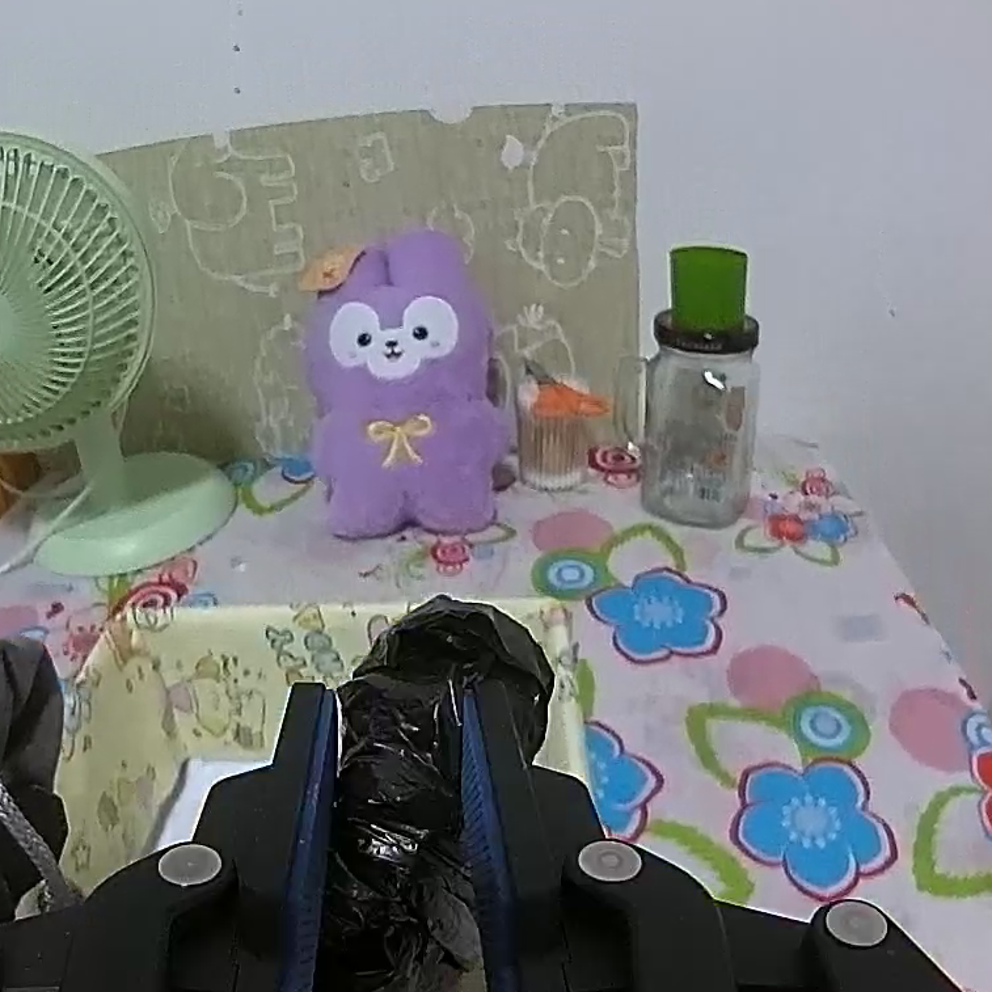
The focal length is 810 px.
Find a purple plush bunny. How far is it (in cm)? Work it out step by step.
Position in the image: (401, 395)
Edges: (311, 389), (490, 379)
Span in pixels = √((490 − 311)² + (389 − 379)²) = 179 px
Physical span ≈ 12.7 cm
Distance = focal length × physical span ÷ span in pixels = 810 × 12.7 ÷ 179 = 57.5 cm
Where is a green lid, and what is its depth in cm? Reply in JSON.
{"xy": [708, 288], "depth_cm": 46.6}
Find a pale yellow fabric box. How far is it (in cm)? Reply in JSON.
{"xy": [139, 722], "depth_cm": 33.5}
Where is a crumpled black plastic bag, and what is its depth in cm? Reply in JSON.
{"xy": [414, 762], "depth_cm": 11.4}
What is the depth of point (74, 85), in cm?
55.9
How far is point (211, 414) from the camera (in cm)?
69.3
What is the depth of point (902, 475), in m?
0.635
